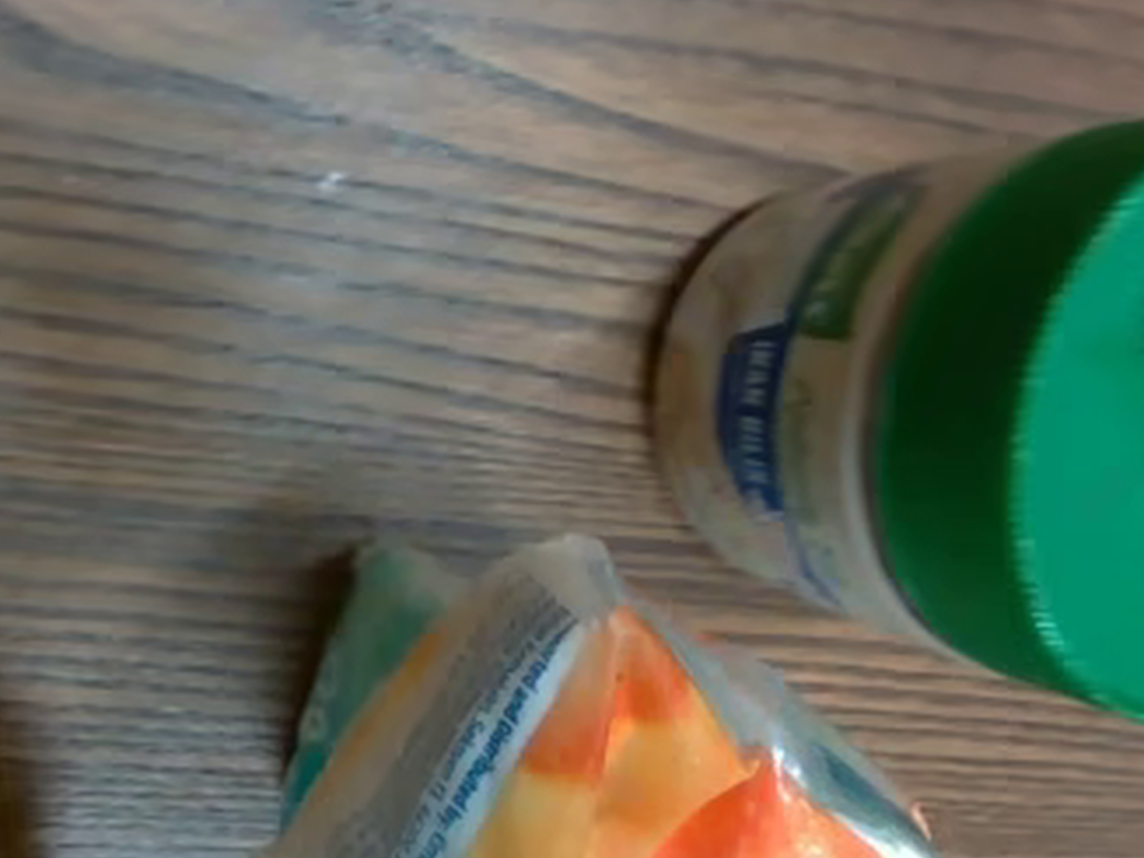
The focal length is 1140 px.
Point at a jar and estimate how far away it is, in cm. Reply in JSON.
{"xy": [1089, 376], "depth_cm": 11.1}
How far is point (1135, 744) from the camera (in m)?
0.234
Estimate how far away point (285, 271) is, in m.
0.169
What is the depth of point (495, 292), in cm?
17.8
